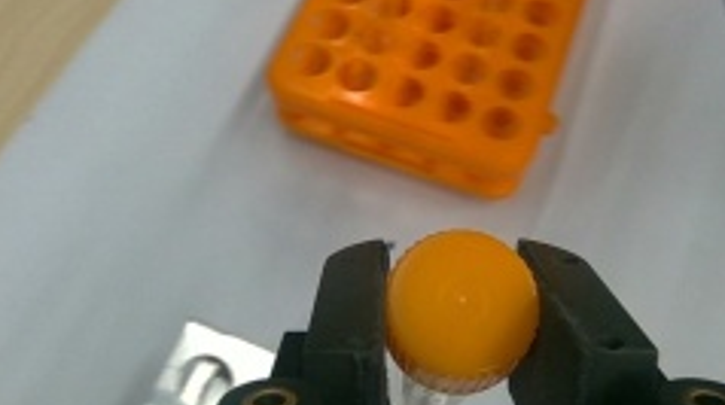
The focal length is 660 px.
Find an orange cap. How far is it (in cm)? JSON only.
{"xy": [464, 290], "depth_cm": 8.1}
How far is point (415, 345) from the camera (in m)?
0.082
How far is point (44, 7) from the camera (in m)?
0.390
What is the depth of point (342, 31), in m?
0.313
